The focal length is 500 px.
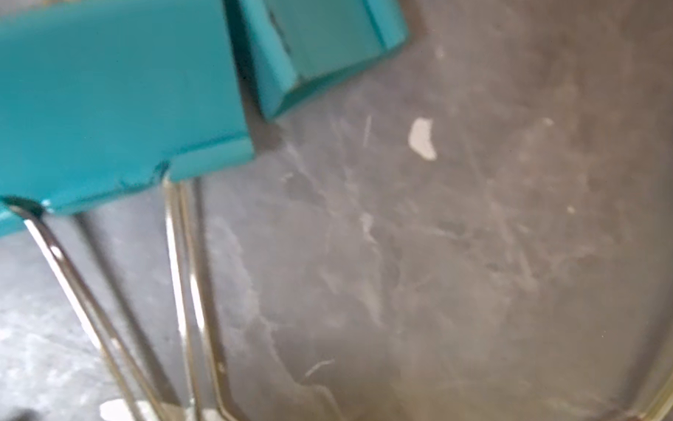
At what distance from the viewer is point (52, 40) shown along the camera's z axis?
64 mm

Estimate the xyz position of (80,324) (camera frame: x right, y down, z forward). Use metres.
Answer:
(-0.046, 0.019, 0.086)

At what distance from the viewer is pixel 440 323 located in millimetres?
95

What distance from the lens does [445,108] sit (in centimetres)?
9.4

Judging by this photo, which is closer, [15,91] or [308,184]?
[15,91]

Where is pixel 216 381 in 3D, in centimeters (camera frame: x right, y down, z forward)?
(-2.3, 3.0, 8.9)

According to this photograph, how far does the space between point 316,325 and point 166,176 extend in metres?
0.036

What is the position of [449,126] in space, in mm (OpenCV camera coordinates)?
(20, -13, 94)

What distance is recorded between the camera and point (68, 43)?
65 mm

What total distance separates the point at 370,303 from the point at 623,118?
5.6 cm

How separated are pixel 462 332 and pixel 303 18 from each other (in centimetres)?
5.9

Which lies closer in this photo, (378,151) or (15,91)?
(15,91)

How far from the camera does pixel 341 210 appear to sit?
9.2cm

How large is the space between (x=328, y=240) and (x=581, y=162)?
0.049 m

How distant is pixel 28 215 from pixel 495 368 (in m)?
0.086

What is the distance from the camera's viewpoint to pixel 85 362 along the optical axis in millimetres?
86

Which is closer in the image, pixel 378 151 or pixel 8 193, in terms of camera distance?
pixel 8 193

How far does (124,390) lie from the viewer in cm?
8.7

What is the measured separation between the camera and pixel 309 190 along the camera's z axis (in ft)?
0.298

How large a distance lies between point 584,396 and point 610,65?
0.192 feet

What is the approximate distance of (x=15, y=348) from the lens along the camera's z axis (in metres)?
0.084
